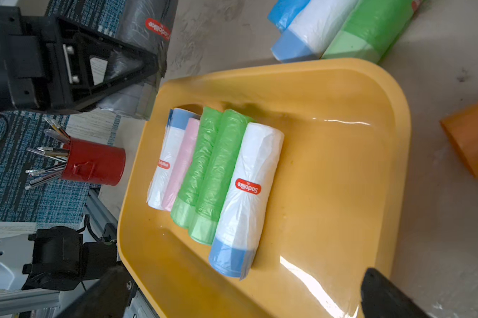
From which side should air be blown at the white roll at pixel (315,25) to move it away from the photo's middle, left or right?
Left.
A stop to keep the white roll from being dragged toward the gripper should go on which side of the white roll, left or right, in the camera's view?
Left.
